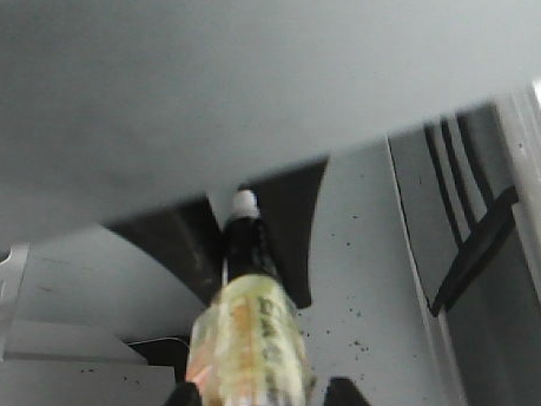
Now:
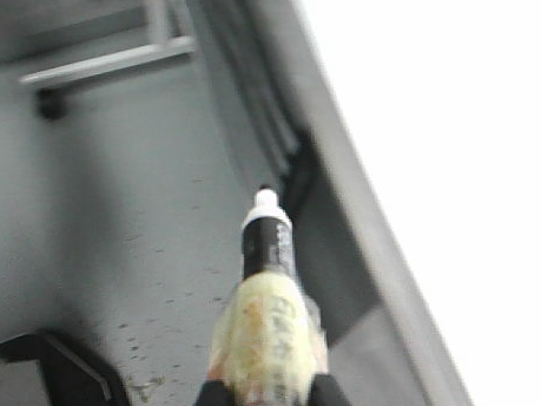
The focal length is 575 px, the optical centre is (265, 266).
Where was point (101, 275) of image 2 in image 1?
hidden
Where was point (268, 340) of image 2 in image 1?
moved
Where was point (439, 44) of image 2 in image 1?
out of view
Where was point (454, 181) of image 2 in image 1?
out of view
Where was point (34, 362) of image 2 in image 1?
[170, 369]
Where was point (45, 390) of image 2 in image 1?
hidden
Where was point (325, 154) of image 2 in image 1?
out of view
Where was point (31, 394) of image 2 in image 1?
[162, 400]
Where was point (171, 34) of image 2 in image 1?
hidden
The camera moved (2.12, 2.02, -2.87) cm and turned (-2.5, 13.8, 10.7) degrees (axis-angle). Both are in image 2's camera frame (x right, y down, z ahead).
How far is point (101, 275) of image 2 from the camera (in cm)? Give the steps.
Match in image 1: hidden, so can't triangulate
Depth by eye ≈ 112.4 cm
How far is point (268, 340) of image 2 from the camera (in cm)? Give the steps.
Match in image 1: it moved, so can't triangulate
Depth by eye ≈ 12.0 cm
